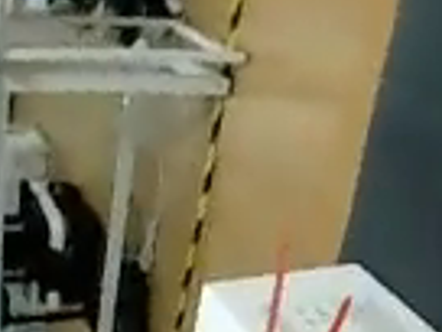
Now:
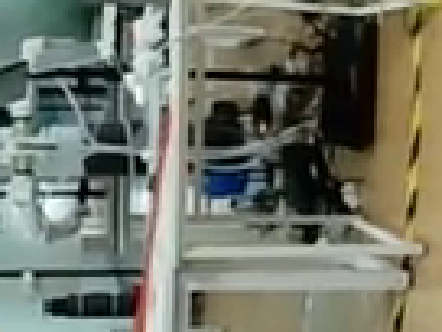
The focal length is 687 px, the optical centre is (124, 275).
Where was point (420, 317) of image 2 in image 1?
[239, 123]
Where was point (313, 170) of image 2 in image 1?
out of view
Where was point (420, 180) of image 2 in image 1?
out of view
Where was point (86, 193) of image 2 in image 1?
out of view
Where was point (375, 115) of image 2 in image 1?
out of view
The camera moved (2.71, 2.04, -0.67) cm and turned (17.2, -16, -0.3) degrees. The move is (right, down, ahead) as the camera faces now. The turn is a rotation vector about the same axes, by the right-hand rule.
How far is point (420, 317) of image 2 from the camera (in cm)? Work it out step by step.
Same point in image 1: (239, 123)
Lens distortion: too large to triangulate
Depth by eye: about 186.1 cm
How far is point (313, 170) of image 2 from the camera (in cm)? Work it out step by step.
Same point in image 1: out of view, so can't triangulate
Depth by eye: about 259.3 cm
